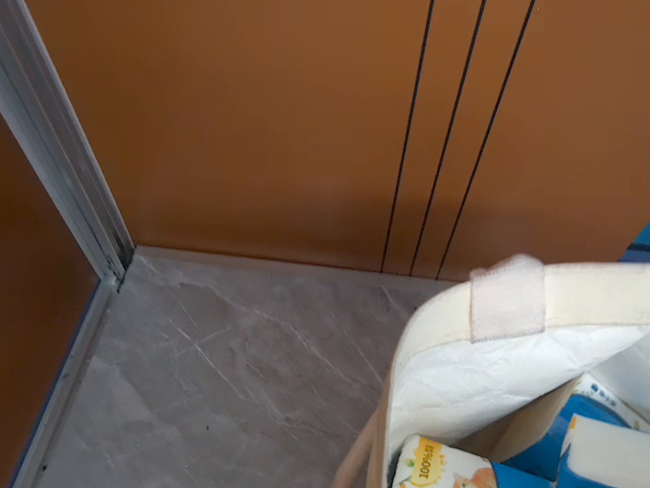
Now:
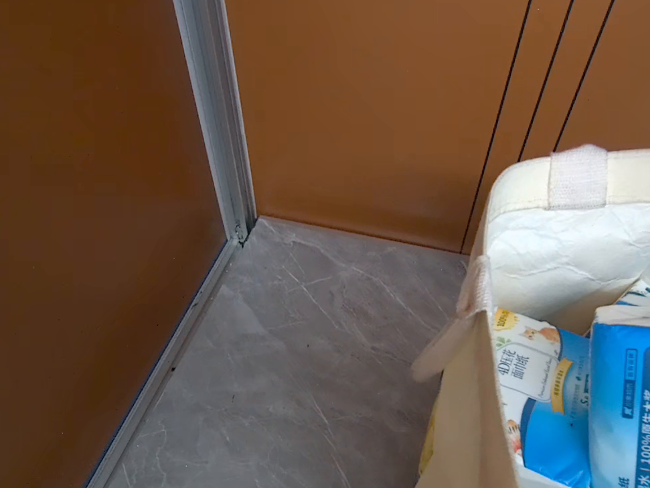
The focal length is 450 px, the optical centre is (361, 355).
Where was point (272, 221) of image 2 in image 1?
[153, 255]
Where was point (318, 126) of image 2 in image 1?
[188, 145]
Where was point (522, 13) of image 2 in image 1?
[425, 5]
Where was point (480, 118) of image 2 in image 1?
[386, 131]
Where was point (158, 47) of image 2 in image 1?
out of view
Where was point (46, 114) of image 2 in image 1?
out of view
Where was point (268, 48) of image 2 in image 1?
[97, 52]
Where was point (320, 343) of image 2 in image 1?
[223, 422]
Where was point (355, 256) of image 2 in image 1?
[258, 295]
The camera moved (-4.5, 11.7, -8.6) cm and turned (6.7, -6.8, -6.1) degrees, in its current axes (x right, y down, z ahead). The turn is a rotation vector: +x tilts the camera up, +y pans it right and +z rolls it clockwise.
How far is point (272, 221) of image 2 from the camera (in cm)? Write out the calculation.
In image 1: (153, 255)
Lens distortion: small, but non-square pixels can throw off triangulation
Depth by eye ≈ 66.4 cm
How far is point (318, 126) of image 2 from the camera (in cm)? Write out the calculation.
In image 1: (188, 145)
Lens distortion: small, but non-square pixels can throw off triangulation
Depth by eye ≈ 57.4 cm
